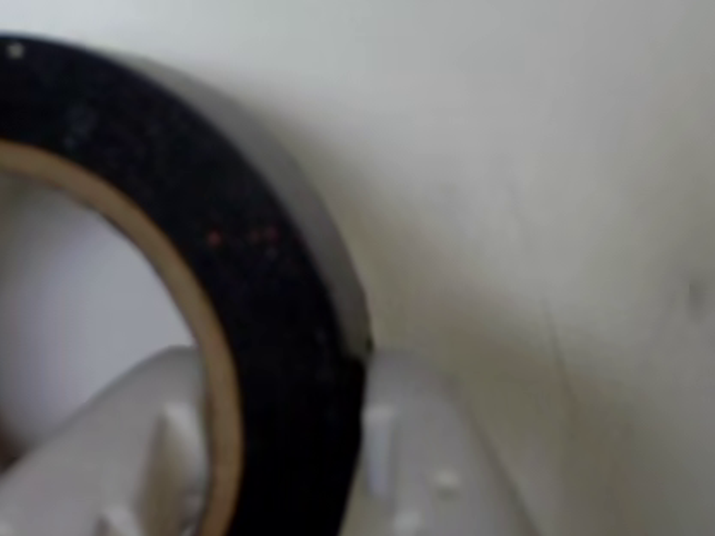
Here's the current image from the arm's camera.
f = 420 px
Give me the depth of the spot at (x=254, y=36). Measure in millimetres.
I'd estimate 129 millimetres.
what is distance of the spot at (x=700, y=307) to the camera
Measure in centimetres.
15.4 centimetres from the camera.
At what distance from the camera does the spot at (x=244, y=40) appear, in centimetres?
Around 12.9 centimetres.
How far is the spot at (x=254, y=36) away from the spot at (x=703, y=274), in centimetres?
Around 16.2 centimetres, point to point.
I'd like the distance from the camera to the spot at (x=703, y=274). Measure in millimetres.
I'd say 153 millimetres.
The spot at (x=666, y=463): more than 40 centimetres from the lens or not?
Nope
